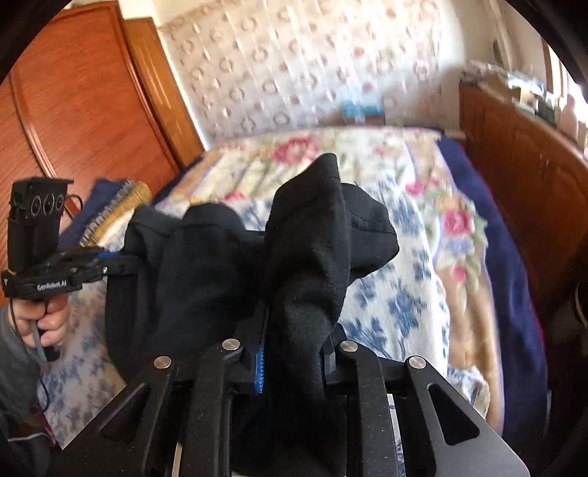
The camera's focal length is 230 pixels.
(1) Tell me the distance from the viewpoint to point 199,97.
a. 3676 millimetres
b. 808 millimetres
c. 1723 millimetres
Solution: c
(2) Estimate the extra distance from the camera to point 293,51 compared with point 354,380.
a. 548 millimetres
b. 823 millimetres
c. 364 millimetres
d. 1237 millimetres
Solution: d
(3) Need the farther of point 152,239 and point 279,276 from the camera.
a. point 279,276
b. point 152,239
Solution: b
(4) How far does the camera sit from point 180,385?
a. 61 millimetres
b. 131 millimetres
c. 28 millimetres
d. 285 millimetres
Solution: a
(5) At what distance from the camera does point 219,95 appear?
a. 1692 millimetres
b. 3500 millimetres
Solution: a
